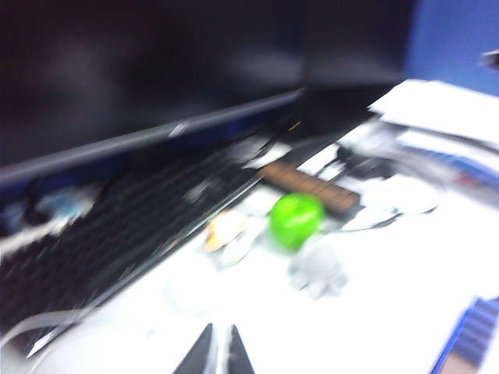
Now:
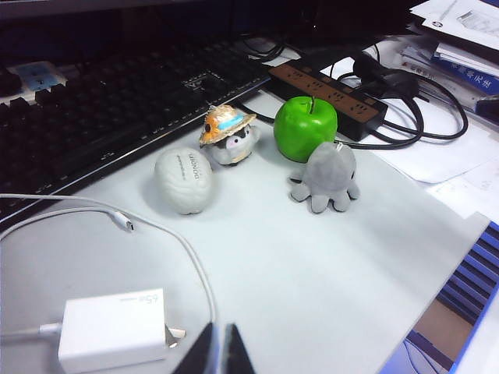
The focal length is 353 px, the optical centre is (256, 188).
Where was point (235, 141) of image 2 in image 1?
[233, 245]
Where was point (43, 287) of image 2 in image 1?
out of view
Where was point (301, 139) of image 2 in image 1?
[291, 234]
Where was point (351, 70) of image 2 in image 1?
[334, 156]
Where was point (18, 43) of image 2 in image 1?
[49, 175]
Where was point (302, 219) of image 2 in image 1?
[298, 308]
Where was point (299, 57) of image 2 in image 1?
[287, 151]
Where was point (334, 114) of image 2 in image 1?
[316, 209]
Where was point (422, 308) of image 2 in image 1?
out of view
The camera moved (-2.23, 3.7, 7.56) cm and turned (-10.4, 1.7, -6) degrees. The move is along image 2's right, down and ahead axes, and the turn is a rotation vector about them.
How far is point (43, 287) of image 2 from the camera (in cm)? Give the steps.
Same point in image 1: out of view, so can't triangulate
Estimated depth ≈ 29.0 cm
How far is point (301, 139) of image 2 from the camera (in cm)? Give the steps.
Same point in image 1: (291, 234)
Lens distortion: small
Corrected for the turn = (291, 234) rotated by (10.4, -1.7, 6) degrees = (279, 173)
Disparity in y = 173 − 139 = 34 px
Pixels from centre = 173 − 188 = -15 px
Depth = (focal length × move down − pixels from centre × move ahead) ÷ disparity = (353 × 3.7 − (-15) × 7.56) ÷ 34 = (1306.1 − (-113.4)) ÷ 34 = 1419.5 ÷ 34 = 41.8 cm
